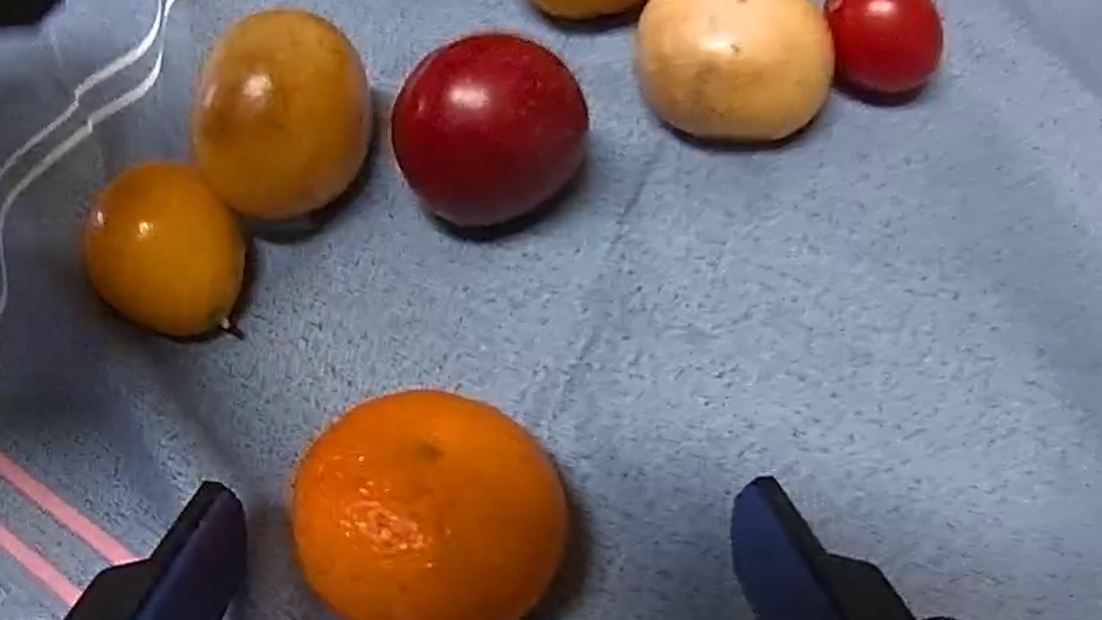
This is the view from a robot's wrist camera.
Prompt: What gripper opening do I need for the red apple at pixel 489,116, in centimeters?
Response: The red apple at pixel 489,116 is roughly 3.8 cm across.

